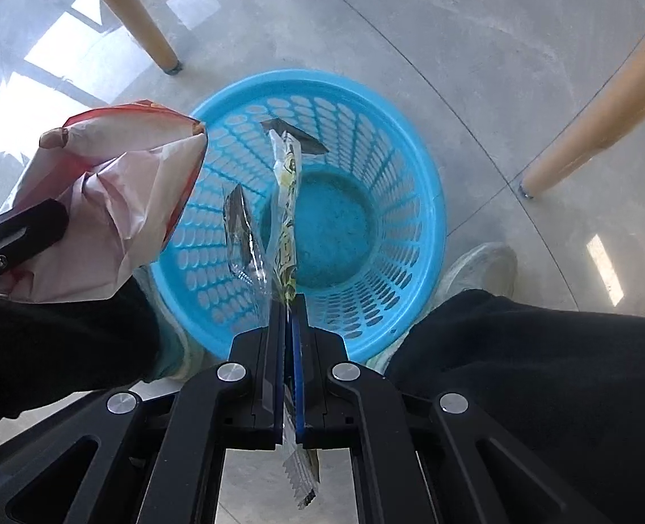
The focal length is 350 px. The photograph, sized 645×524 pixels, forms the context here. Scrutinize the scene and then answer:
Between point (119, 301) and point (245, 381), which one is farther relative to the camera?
point (119, 301)

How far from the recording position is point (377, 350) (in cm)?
28.4

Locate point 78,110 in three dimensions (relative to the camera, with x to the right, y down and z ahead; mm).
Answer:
(-527, -317, 569)

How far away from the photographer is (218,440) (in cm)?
6.5

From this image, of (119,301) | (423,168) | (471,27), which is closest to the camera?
(423,168)

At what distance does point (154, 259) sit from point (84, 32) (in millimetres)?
857

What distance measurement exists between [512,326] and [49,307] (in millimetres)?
473

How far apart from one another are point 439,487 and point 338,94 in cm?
29.9

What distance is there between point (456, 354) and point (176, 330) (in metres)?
0.413

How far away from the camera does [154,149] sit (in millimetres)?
124

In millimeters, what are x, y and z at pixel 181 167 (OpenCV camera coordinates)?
(-57, -38, 131)

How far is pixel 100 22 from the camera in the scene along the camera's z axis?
0.556m

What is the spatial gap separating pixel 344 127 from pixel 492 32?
0.426m

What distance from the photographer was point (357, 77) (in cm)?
51.6

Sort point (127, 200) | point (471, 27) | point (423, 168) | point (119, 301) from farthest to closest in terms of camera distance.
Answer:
point (471, 27), point (119, 301), point (423, 168), point (127, 200)

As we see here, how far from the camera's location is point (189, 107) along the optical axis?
1.787ft

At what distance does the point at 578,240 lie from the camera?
494 mm

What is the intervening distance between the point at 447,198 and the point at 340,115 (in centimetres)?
26.4

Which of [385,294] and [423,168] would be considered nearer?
[423,168]

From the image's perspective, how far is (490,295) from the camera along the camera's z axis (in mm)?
399

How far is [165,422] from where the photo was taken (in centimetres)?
6.9

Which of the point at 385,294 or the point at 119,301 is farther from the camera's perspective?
the point at 119,301

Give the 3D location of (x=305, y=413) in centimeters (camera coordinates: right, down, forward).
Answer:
(-0.3, 3.5, 7.6)
